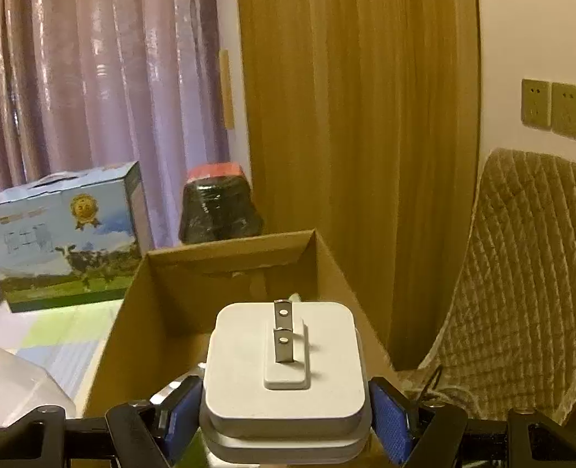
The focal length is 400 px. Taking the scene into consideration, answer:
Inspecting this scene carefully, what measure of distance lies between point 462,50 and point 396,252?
47.0 centimetres

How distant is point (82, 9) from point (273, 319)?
1.624 metres

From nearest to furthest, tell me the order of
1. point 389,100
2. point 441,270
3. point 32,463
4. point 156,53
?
1. point 32,463
2. point 389,100
3. point 441,270
4. point 156,53

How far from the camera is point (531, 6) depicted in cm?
57.3

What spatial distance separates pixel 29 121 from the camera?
4.296ft

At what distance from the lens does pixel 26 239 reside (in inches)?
22.08

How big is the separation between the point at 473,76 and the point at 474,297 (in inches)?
18.40

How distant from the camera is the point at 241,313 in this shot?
144 millimetres

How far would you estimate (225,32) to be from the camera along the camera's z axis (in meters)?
1.041

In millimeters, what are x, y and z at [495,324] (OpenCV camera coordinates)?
(398, 163, 702)

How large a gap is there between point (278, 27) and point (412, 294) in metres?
0.655

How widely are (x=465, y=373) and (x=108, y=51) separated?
153.1 centimetres

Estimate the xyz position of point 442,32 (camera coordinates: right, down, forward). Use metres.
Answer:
(0.312, -0.422, 0.732)

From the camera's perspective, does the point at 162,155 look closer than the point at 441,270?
No

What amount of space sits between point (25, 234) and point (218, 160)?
1.019 metres

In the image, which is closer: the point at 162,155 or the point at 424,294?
the point at 424,294

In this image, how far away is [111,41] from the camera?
1318mm

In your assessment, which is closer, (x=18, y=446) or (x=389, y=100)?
(x=18, y=446)

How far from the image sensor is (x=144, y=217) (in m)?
0.665

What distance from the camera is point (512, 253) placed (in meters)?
0.667

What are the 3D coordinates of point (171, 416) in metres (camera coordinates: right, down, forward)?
(-0.031, 0.048, 0.099)

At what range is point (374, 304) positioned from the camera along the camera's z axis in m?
0.928

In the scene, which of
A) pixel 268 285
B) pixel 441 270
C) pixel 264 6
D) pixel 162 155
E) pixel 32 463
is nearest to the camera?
pixel 32 463
